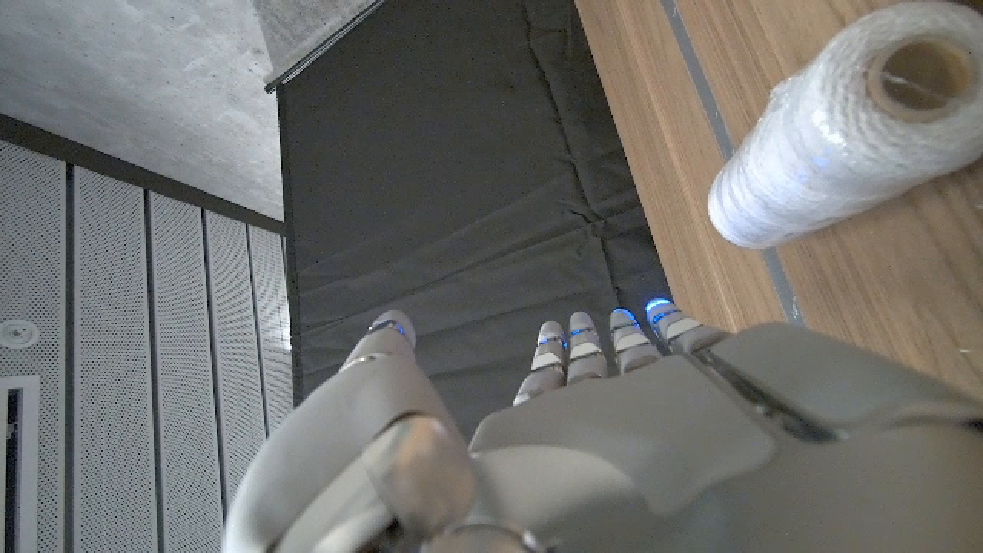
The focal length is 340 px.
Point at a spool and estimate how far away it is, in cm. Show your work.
Position in the image: (837, 142)
Edge pixels: (819, 56), (882, 201)
Apparent span = sqrt((882 - 819)^2 + (201 - 56)^2) = 158 px
True span ≈ 4.8 cm
Depth = focal length * true span / apparent span = 340 * 4.8 / 158 = 10.3 cm
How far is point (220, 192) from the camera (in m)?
1.50
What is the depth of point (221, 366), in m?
1.38
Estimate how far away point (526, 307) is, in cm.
66.4
